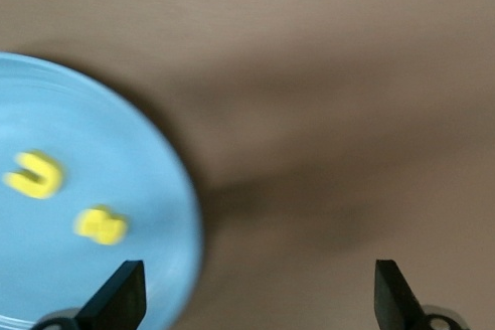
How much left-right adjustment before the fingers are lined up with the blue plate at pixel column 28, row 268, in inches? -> Compared with the fingertips, the blue plate at pixel column 28, row 268 sits off to the side by 5.7 in left.
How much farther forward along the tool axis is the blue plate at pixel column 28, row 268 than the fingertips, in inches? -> The forward offset of the blue plate at pixel column 28, row 268 from the gripper's fingertips along the approach axis is 2.6 in.
